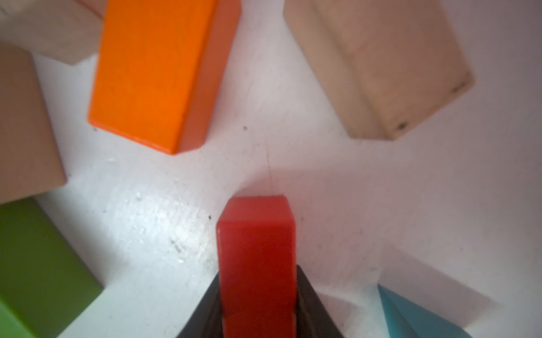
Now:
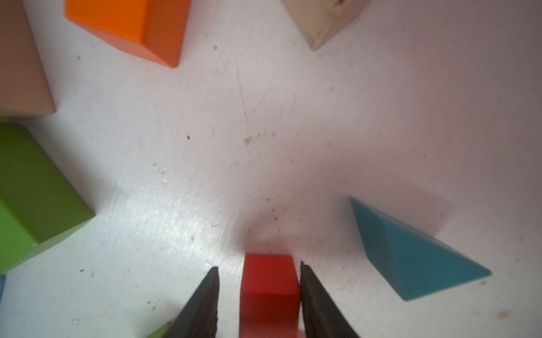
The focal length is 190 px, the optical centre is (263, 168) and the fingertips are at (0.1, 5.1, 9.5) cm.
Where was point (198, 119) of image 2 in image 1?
[221, 199]
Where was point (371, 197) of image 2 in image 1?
[401, 287]
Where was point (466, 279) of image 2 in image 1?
out of view
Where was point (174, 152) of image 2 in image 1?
[193, 231]
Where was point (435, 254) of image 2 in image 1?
out of view
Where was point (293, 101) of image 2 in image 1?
[326, 188]
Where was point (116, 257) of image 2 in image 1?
[124, 332]
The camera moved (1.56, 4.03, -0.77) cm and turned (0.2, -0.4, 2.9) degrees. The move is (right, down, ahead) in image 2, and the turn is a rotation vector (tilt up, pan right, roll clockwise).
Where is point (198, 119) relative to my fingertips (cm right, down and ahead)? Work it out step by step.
Match in image 1: (221, 199)
Lens distortion: small
Without the rotation = (221, 199) rotated by (-0.2, 0.4, -2.9) degrees = (224, 202)
Disparity in y = 202 − 119 = 83 px
Pixels from centre = 202 − 168 = 34 px
Depth = (focal length × move down − pixels from centre × move ahead) / disparity = (190 × 4.03 − 34 × (-0.77)) / 83 = (765.7 − (-26.18)) / 83 = 791.88 / 83 = 9.5 cm
Right of the camera ≈ -3.3 cm
Down from the camera ≈ -2.3 cm
Offset = (right, down, depth) − fingertips = (-3.3, -2.3, 9.5) − (0.1, 5.1, 9.5) = (-3.4, -7.4, 0.0) cm
Between the fingers? no
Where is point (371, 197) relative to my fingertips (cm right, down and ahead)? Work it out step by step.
Match in image 1: (401, 287)
Lens distortion: small
Without the rotation = (401, 287) rotated by (-0.2, 0.4, -2.9) degrees = (409, 281)
Disparity in y = 281 − 197 = 84 px
Pixels from centre = 281 − 168 = 113 px
Depth = (focal length × move down − pixels from centre × move ahead) / disparity = (190 × 4.03 − 113 × (-0.77)) / 84 = (765.7 − (-87.01)) / 84 = 852.71 / 84 = 10.2 cm
Right of the camera ≈ 5.8 cm
Down from the camera ≈ 1.4 cm
Offset = (right, down, depth) − fingertips = (5.8, 1.4, 10.2) − (0.1, 5.1, 9.5) = (5.7, -3.7, 0.7) cm
Between the fingers? no
